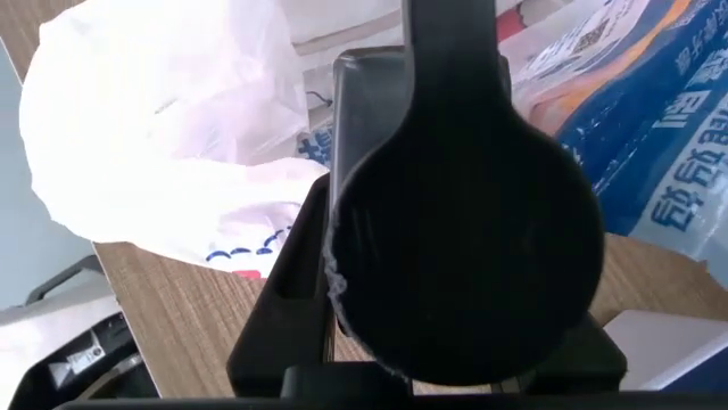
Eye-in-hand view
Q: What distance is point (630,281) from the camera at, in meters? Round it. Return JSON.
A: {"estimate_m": 0.20}
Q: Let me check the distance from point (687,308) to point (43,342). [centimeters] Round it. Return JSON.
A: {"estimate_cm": 84}
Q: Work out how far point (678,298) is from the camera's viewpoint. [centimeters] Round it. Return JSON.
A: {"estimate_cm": 20}
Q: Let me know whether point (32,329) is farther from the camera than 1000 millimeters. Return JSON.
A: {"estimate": false}
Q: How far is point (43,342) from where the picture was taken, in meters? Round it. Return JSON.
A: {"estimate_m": 0.61}
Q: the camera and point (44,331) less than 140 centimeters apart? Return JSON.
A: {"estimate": true}
